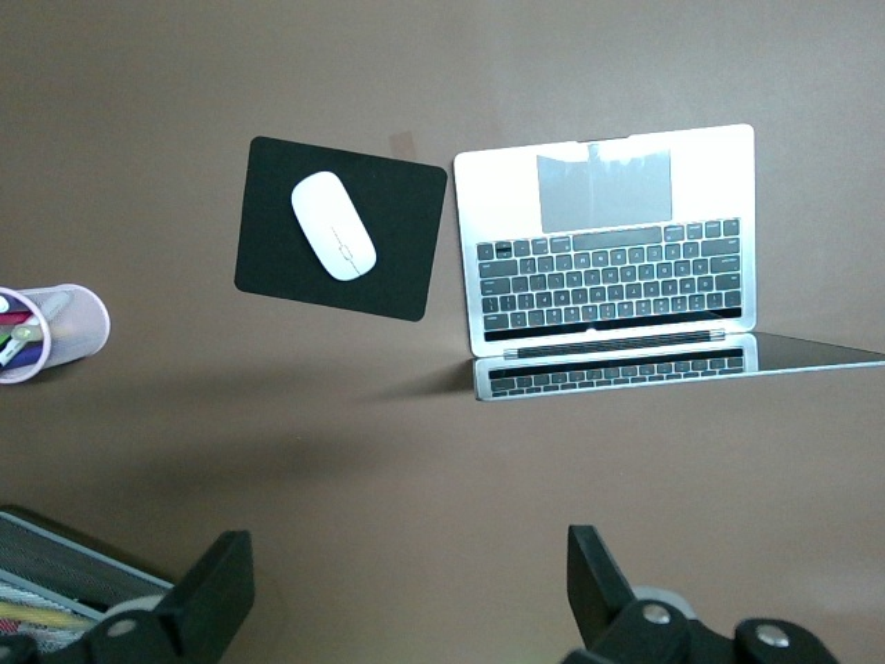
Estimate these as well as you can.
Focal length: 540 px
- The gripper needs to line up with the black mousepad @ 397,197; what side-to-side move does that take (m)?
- Left 0.041 m.
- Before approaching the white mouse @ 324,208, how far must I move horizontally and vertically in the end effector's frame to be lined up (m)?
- Left 0.113 m, up 0.159 m.
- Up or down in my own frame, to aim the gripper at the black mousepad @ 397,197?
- Up.
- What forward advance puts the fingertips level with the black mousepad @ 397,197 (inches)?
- 15.9 in.
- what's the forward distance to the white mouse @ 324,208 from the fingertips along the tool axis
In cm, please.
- 38.5 cm.
